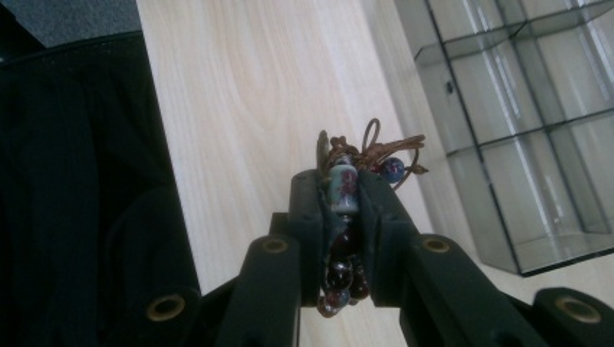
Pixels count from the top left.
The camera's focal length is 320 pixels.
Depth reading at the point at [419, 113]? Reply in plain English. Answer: 18.9 cm.
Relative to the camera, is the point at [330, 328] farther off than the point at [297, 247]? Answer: yes
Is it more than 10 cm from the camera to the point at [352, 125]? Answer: yes
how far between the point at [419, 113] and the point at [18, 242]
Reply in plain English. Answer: Roughly 32.2 cm.
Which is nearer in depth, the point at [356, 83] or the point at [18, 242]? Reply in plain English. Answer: Looks like the point at [356, 83].
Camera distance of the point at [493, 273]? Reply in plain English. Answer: About 17.8 cm.
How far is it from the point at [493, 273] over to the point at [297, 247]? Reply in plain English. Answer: ~15.9 cm
